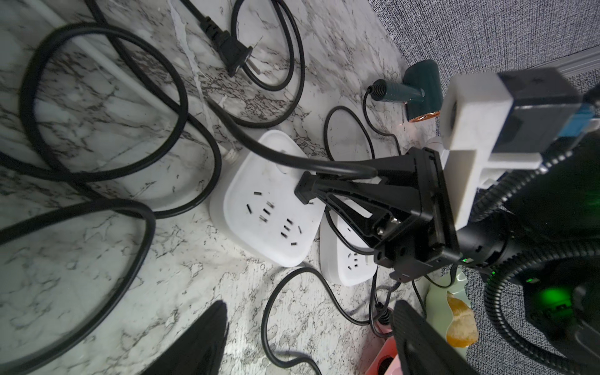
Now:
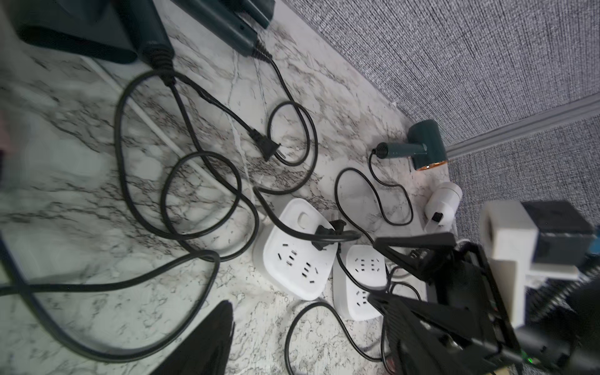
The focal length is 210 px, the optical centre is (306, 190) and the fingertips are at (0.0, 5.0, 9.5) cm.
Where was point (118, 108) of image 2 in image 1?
out of view
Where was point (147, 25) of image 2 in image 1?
out of view
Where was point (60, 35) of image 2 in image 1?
out of view
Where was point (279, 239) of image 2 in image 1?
[249, 184]
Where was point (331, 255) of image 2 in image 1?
[318, 210]
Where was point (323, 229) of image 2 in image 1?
[309, 176]
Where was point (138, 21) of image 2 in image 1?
out of view
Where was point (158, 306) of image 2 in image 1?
[41, 293]
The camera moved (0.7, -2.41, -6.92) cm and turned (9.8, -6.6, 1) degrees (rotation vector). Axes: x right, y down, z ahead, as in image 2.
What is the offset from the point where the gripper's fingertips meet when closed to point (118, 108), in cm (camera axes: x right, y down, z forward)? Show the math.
In image 1: out of view, so can't triangulate
Depth by eye ≈ 18.4 cm
Right of the camera ≈ -16.5 cm
Down from the camera ≈ -6.8 cm
From the fingertips = (right, down, depth) - fingertips = (-16.5, -6.8, 18.4) - (0.0, 5.0, 9.5) = (-16.5, -11.8, 8.9) cm
Between the fingers? no
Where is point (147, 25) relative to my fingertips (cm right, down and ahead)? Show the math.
In image 1: out of view, so can't triangulate
Depth by eye ≈ 19.1 cm
Right of the camera ≈ -14.5 cm
Down from the camera ≈ -14.1 cm
From the fingertips = (right, down, depth) - fingertips = (-14.5, -14.1, 19.1) - (0.0, 5.0, 9.5) = (-14.5, -19.1, 9.6) cm
Between the fingers? no
